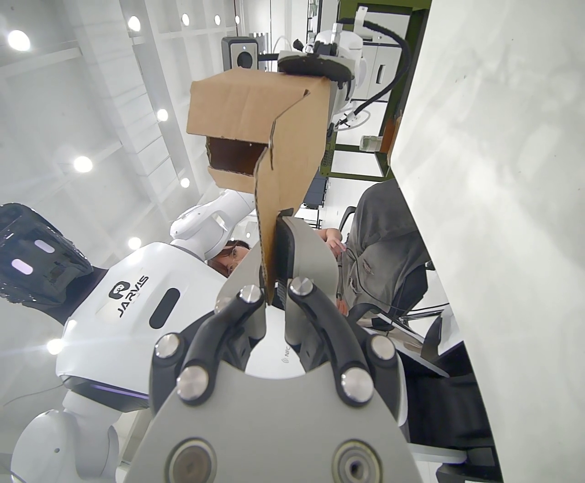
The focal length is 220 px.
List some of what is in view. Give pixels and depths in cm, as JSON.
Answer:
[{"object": "desk", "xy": [503, 183], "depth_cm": 22.6}, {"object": "carton", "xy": [257, 114], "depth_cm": 9.1}]

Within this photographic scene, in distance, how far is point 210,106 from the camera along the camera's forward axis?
0.096 m

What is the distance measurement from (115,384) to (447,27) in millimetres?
765

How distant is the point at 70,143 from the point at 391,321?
4.909 metres

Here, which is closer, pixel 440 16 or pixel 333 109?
pixel 333 109

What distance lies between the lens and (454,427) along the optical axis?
0.493m

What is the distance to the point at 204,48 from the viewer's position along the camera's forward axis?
4.991 metres

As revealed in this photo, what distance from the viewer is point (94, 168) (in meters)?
3.663

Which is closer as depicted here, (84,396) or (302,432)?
(302,432)

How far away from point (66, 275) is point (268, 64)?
53.3 centimetres

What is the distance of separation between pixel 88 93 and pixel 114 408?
16.415ft

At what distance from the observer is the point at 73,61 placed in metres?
3.030

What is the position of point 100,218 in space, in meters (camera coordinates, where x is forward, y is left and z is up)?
(3.863, 3.400, 0.258)

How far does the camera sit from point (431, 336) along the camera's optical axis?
28.25 inches

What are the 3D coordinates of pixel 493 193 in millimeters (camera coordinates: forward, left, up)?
(241, -248, 46)

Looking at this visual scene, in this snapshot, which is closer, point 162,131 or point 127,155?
point 127,155

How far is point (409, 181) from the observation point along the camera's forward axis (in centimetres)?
46.9

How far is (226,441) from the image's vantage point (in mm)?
46
